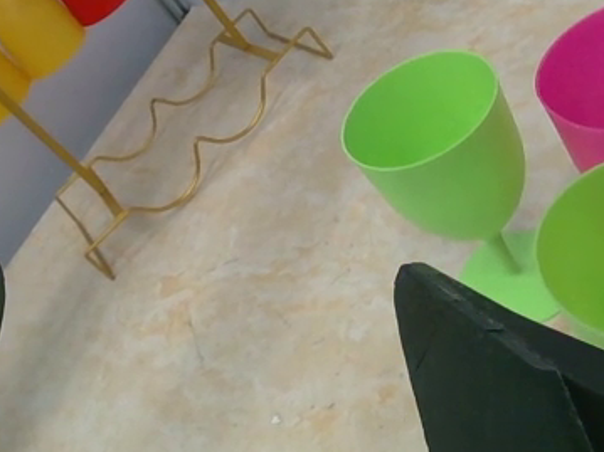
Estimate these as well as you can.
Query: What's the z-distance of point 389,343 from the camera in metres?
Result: 0.471 metres
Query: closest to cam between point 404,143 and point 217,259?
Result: point 404,143
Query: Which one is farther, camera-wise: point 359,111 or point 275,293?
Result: point 275,293
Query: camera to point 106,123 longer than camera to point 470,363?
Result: yes
